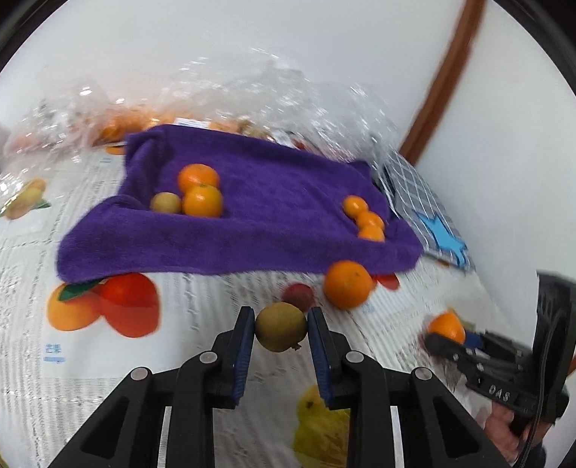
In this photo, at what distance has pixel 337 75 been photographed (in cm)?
44.9

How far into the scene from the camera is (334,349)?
0.261ft

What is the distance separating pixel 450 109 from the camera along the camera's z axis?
529 mm

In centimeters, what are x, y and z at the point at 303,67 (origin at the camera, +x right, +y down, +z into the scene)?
(3.6, -36.6, 41.1)

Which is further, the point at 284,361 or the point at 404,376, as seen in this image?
the point at 284,361

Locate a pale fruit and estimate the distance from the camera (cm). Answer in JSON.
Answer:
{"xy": [165, 202], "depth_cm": 16.8}

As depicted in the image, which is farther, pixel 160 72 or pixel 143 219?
pixel 160 72

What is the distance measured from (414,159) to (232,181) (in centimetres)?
66.2

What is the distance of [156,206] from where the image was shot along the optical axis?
0.165 m

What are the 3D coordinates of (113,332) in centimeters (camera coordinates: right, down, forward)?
(-10.1, 5.5, 9.7)

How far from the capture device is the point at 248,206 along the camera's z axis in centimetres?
23.8

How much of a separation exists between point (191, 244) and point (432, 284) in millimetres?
308

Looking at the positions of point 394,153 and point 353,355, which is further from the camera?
point 394,153

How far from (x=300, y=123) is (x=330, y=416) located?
1.403ft

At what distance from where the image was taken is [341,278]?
175 millimetres

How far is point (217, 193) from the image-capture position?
0.602ft

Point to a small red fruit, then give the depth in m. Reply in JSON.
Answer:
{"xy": [298, 296], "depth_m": 0.156}

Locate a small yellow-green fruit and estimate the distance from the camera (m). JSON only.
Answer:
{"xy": [280, 327], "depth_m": 0.105}

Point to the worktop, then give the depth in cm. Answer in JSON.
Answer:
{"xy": [216, 294], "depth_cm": 15.2}

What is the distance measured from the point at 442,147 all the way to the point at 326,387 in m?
0.777

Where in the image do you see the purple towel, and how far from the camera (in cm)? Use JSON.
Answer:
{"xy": [268, 204], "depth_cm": 25.5}

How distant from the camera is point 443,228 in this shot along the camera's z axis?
42.4cm
